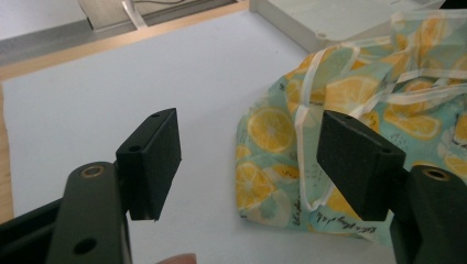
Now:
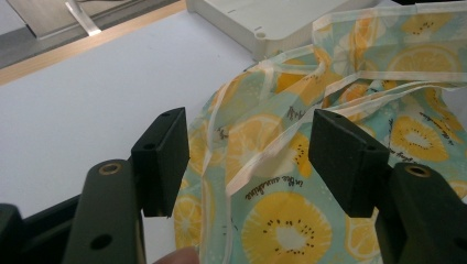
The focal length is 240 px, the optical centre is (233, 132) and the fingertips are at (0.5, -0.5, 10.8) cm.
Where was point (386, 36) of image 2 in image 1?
[452, 37]
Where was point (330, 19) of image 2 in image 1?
[403, 16]
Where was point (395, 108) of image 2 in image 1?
[461, 105]
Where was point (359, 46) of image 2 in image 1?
[425, 44]
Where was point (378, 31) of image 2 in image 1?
[444, 31]
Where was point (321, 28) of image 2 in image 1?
[398, 20]
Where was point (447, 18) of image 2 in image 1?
out of view
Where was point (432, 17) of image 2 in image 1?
out of view
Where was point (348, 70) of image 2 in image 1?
[411, 66]
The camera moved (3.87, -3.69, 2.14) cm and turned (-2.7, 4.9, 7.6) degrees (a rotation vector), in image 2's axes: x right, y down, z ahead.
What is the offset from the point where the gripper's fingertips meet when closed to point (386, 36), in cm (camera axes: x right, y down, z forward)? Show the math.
In image 1: (452, 37)
Lens distortion: small
With the camera's turn undone = (452, 37) rotated by (2.7, -4.9, -7.6) degrees = (407, 5)
Parallax in y = 5 - 36 = -31 px
Pixels from centre = 5 - 132 = -127 px
Depth = (focal length * move down - pixels from centre * move ahead) / parallax = (240 * (-3.69) - (-127) * 2.14) / (-31) = (-885.6 - (-271.78)) / (-31) = -613.82 / (-31) = 19.8 cm
Right of the camera = (x - centre x) * depth / focal length = (386 - 233) * 19.8 / 240 = 12.6 cm
Down from the camera = (y - centre y) * depth / focal length = (36 - 132) * 19.8 / 240 = -7.9 cm
Offset = (right, down, depth) - fingertips = (12.6, -7.9, 19.8) - (0.5, -0.5, 10.8) = (12.1, -7.4, 9.0) cm
Would closing now pinch that exact spot? no
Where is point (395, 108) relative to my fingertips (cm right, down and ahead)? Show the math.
In image 1: (461, 105)
Lens distortion: small
With the camera's turn undone = (461, 105) rotated by (2.7, -4.9, -7.6) degrees = (421, 69)
Parallax in y = 69 - 108 = -39 px
Pixels from centre = 69 - 132 = -63 px
Depth = (focal length * move down - pixels from centre * move ahead) / parallax = (240 * (-3.69) - (-63) * 2.14) / (-39) = (-885.6 - (-134.82)) / (-39) = -750.78 / (-39) = 19.3 cm
Right of the camera: about 13.2 cm
Down from the camera: about -1.9 cm
Offset = (right, down, depth) - fingertips = (13.2, -1.9, 19.3) - (0.5, -0.5, 10.8) = (12.7, -1.4, 8.5) cm
Would closing now pinch that exact spot? no
